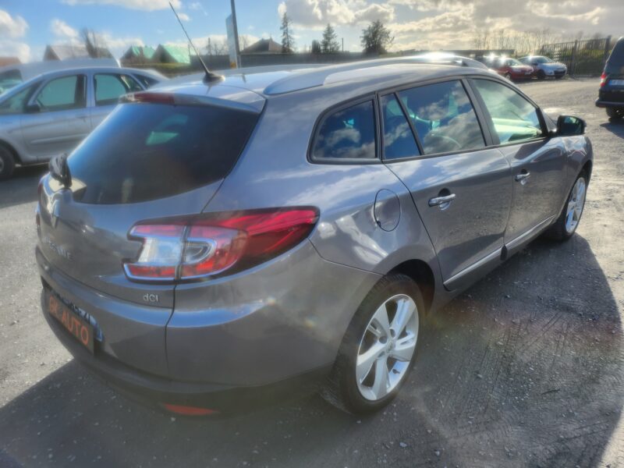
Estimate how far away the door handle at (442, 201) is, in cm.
196.0
